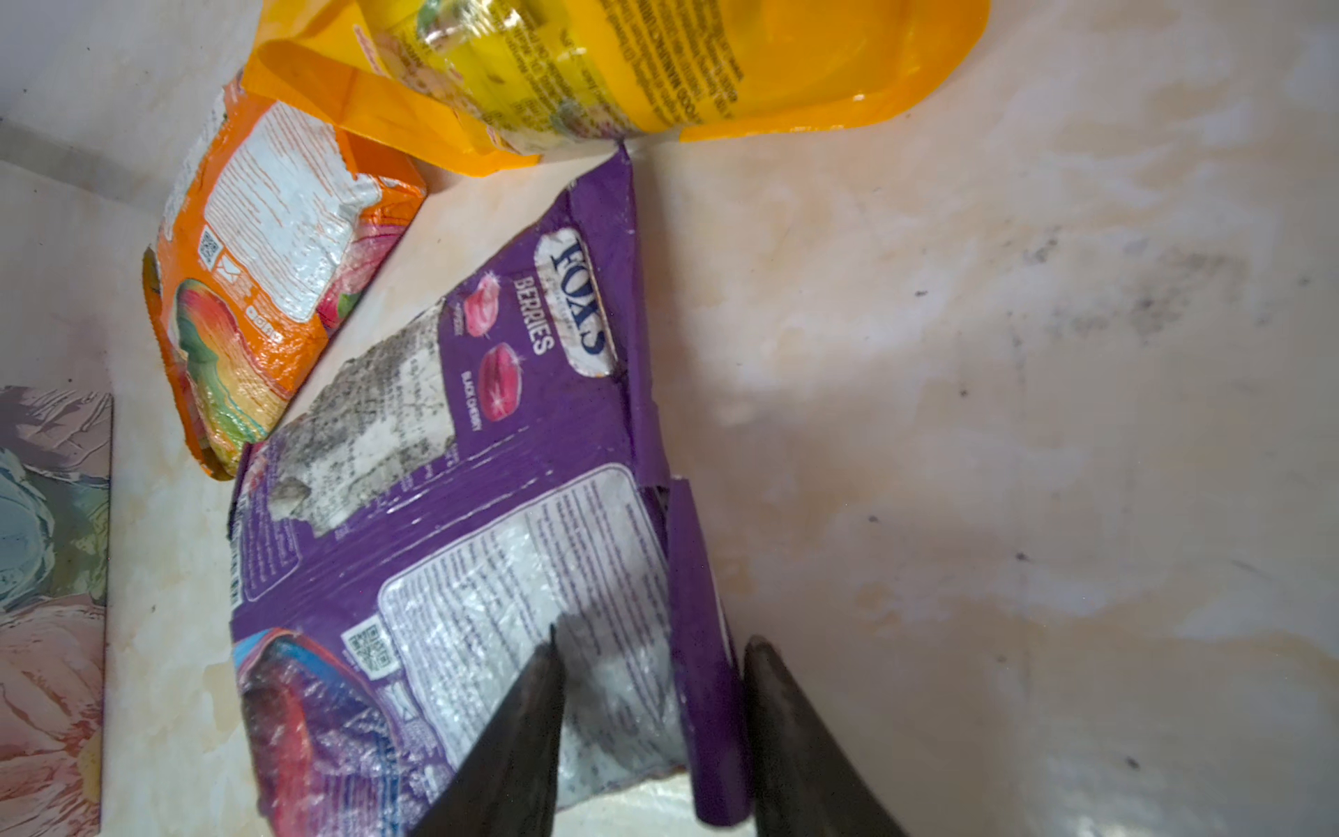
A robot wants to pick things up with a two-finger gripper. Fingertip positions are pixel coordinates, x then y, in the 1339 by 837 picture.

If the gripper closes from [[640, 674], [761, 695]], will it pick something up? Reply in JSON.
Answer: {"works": true}

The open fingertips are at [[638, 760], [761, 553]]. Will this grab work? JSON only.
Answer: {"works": false, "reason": "slips"}

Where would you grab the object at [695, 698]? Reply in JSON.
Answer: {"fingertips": [[623, 656], [778, 656]]}

